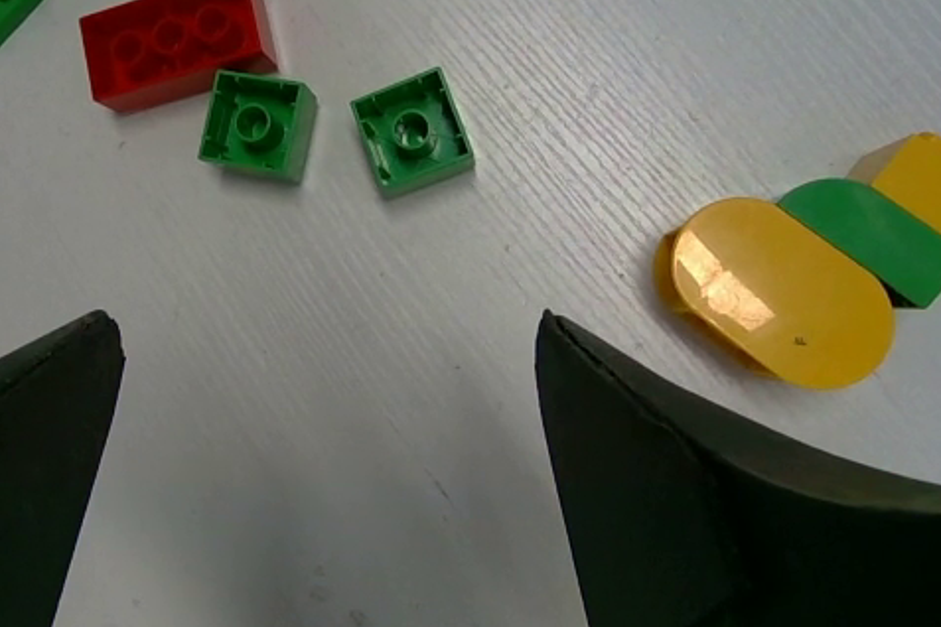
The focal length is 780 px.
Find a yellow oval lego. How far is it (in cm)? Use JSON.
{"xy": [746, 269], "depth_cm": 21.9}
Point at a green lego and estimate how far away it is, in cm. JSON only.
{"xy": [413, 135], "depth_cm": 26.2}
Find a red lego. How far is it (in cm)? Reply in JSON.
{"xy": [154, 48], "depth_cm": 27.0}
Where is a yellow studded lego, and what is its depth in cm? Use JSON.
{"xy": [918, 174], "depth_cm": 21.3}
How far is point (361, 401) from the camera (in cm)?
26.8
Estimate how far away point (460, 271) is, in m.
0.265
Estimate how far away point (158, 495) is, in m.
0.279
